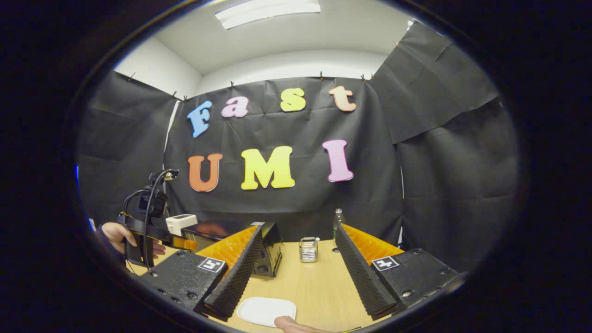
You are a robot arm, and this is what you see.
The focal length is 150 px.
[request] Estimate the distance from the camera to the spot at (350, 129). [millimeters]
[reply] 963 millimetres
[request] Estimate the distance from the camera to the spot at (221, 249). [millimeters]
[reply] 89 millimetres
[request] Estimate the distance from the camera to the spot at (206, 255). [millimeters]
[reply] 74 millimetres
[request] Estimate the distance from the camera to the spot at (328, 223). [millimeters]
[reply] 867 millimetres
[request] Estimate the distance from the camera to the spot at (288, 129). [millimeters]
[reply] 1006 millimetres
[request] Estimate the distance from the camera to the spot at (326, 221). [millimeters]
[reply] 871 millimetres
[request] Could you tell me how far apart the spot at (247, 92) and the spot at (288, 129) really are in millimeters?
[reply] 594 millimetres
